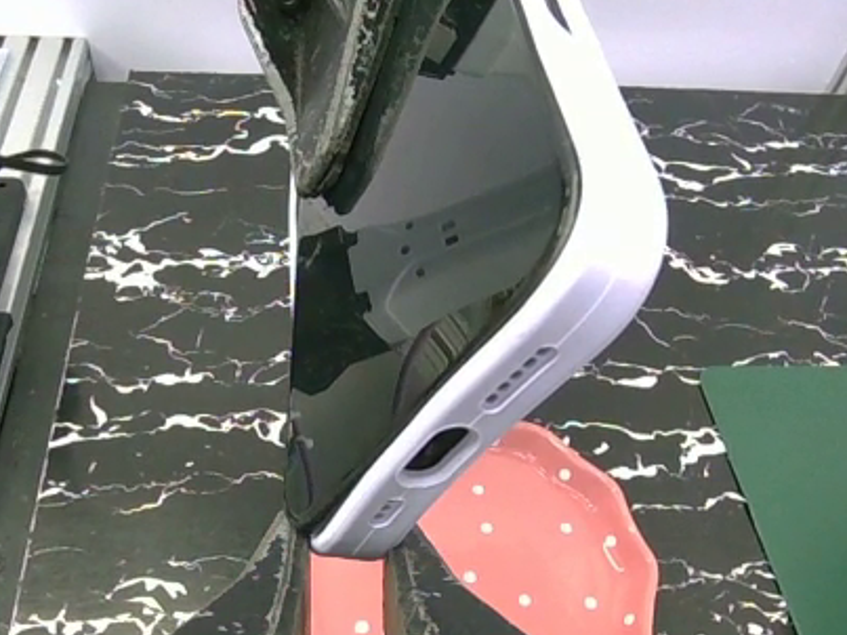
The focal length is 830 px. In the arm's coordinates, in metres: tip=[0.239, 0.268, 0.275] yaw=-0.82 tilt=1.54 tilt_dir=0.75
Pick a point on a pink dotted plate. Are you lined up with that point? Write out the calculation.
Pink dotted plate: at (534, 530)
Going straight down, the gripper lands at: (349, 530)
Error right in the image ≈ 0.121 m
Error up in the image ≈ 0.153 m
Image right, in the arm's axes = (cos(yaw), sin(yaw)) = (cos(-0.82), sin(-0.82)) = (0.682, -0.731)
Image up, in the arm's axes = (-sin(yaw), cos(yaw)) = (0.731, 0.682)
Move = error right * image right + error up * image up = 0.121 * (0.682, -0.731) + 0.153 * (0.731, 0.682) = (0.194, 0.016) m
Goal = tip + move = (0.239, 0.268) + (0.194, 0.016) = (0.433, 0.284) m
Length of the move = sqrt(0.194^2 + 0.016^2) = 0.195 m
Lined up (within 0.02 m)? 0.195 >= 0.02, so no
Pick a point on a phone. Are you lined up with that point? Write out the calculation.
Phone: at (499, 247)
Going straight down, the gripper lands at: (349, 530)
Error right in the image ≈ 0.012 m
Error up in the image ≈ -0.002 m
Image right, in the arm's axes = (cos(yaw), sin(yaw)) = (cos(-0.82), sin(-0.82)) = (0.682, -0.731)
Image up, in the arm's axes = (-sin(yaw), cos(yaw)) = (0.731, 0.682)
Move = error right * image right + error up * image up = 0.012 * (0.682, -0.731) + (-0.002) * (0.731, 0.682) = (0.007, -0.010) m
Goal = tip + move = (0.239, 0.268) + (0.007, -0.010) = (0.246, 0.258) m
Length of the move = sqrt(0.007^2 + (-0.010)^2) = 0.012 m
Lined up (within 0.02 m)? 0.012 < 0.02, so yes
